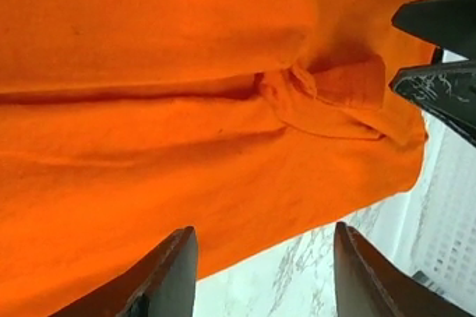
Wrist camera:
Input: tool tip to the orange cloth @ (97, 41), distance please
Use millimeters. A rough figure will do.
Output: 92 mm
